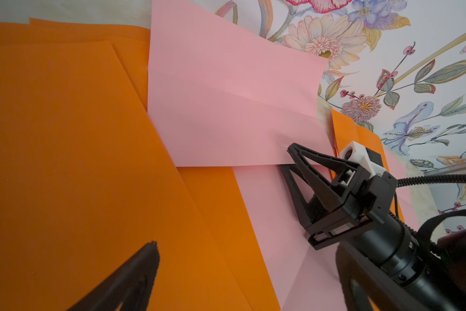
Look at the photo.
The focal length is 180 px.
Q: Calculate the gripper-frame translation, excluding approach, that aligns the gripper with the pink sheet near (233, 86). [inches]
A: left 0.8, then up 1.9
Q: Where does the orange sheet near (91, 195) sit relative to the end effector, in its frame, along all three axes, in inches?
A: left 4.5, then up 0.0, then forward 1.6
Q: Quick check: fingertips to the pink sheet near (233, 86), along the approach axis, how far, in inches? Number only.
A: 7.8
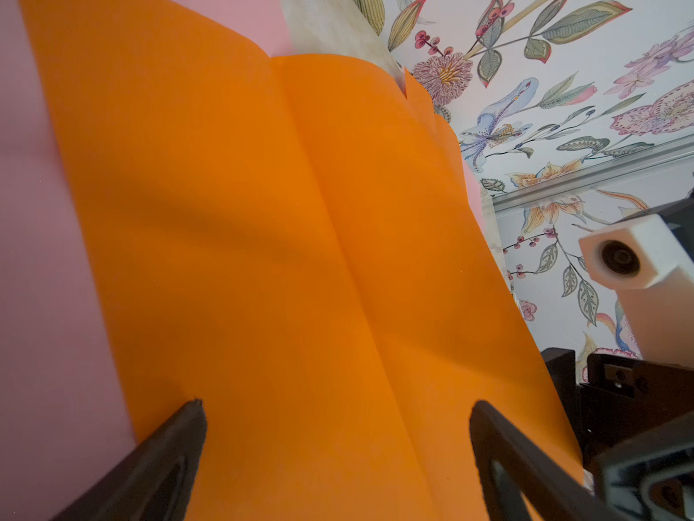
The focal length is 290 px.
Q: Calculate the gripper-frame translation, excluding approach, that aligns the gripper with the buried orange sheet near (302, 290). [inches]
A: left 0.6, then up 0.6
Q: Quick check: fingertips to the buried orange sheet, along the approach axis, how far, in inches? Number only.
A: 1.9
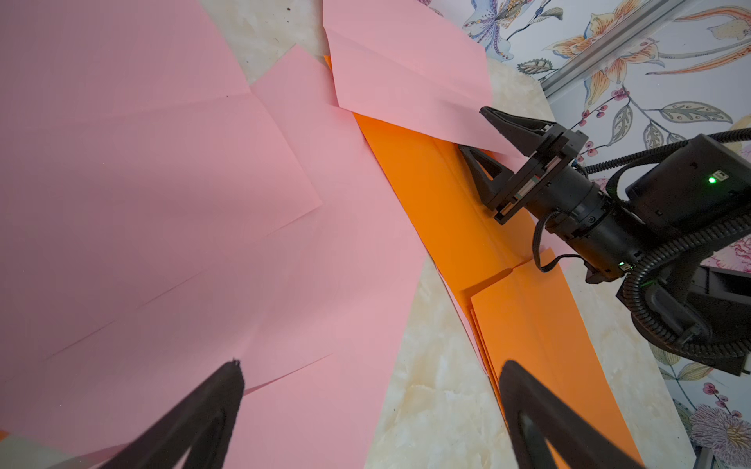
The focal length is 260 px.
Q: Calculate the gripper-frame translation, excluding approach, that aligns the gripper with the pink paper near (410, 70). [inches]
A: right 2.0, then up 4.1
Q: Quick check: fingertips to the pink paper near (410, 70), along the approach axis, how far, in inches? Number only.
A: 12.7
